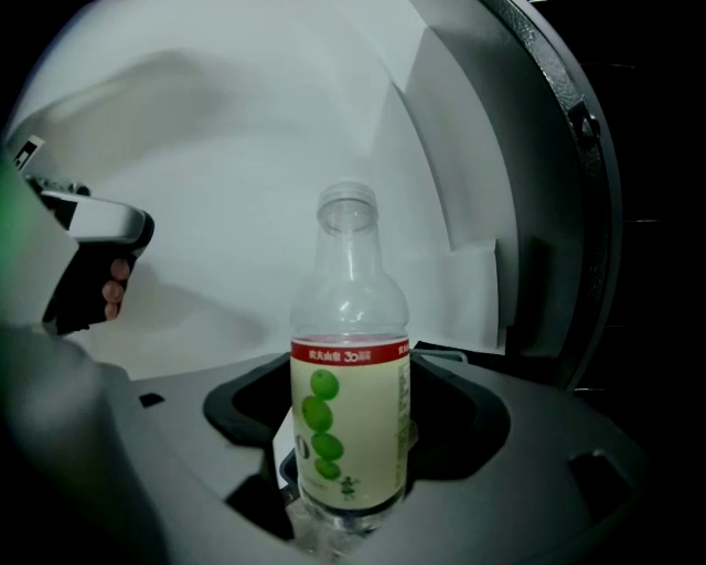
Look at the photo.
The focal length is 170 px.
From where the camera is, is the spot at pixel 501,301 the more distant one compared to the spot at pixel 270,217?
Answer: Yes.
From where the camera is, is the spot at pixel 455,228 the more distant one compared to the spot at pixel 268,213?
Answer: Yes.
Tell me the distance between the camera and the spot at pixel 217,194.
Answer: About 19.8 centimeters.
